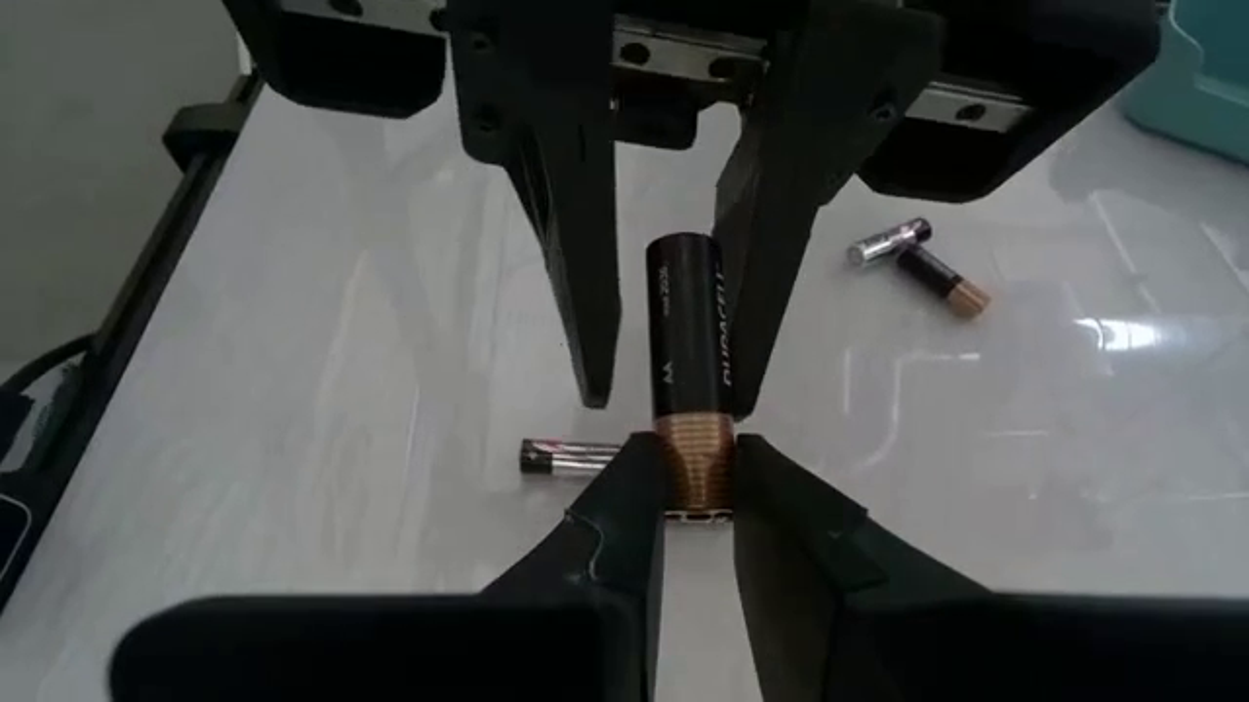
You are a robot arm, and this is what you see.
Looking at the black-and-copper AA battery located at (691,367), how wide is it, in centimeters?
About 1.3 centimeters

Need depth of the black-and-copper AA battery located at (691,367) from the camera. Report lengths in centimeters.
About 10.4 centimeters

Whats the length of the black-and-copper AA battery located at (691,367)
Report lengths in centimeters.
About 4.9 centimeters

